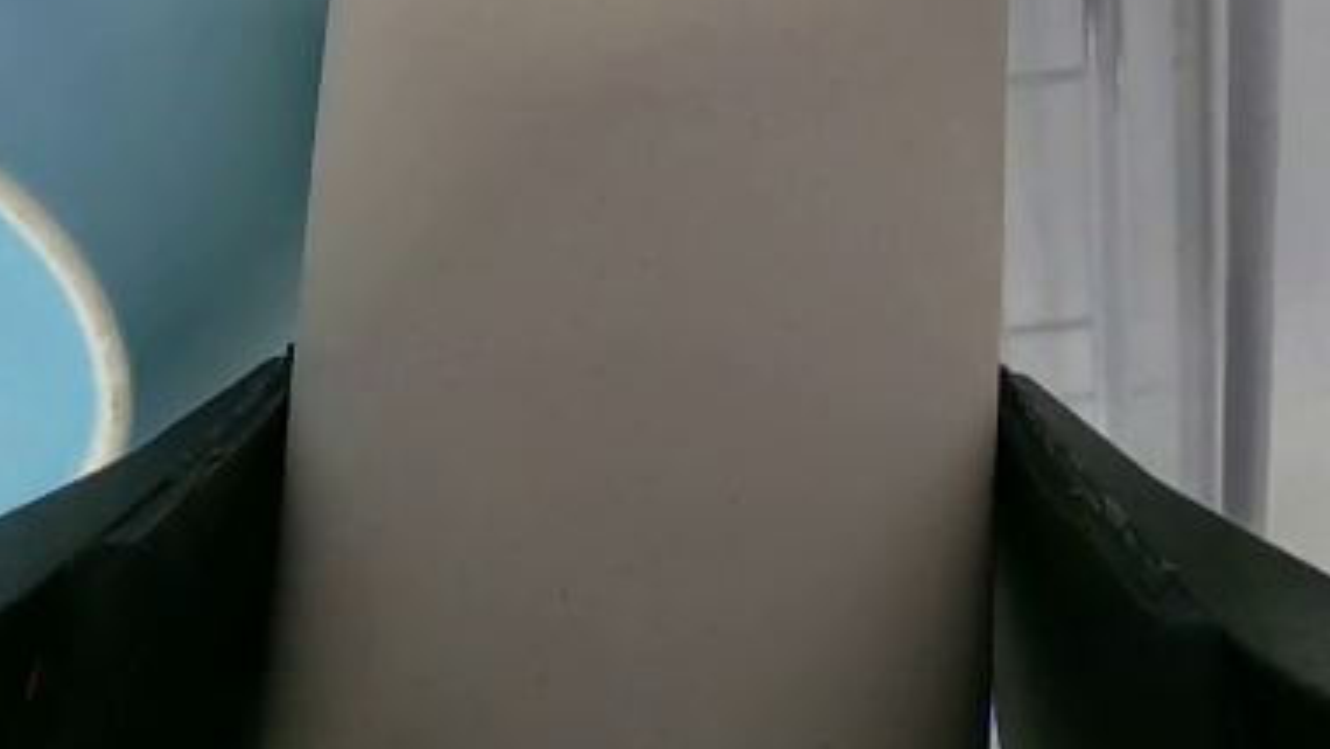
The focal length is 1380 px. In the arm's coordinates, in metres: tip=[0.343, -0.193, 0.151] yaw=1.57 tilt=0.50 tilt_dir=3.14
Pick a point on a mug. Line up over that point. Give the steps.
Mug: pixel (628, 715)
Spot straight below the gripper: (658, 395)
Offset right in the picture ≈ 0.000 m
Offset up in the picture ≈ 0.000 m
Picture right, in the arm's axes = (cos(yaw), sin(yaw)) = (cos(1.57), sin(1.57)) = (0.001, 1.000)
Picture up, in the arm's axes = (-sin(yaw), cos(yaw)) = (-1.000, 0.001)
Move = offset right × picture right + offset up × picture up = 0.000 × (0.001, 1.000) + 0.000 × (-1.000, 0.001) = (0.000, 0.000) m
New position = tip + move = (0.343, -0.193) + (0.000, 0.000) = (0.343, -0.193) m
Distance to move = √(0.000² + 0.000²) = 0.000 m
Lined up before the move (within 0.02 m)? 0.000 < 0.02, so yes
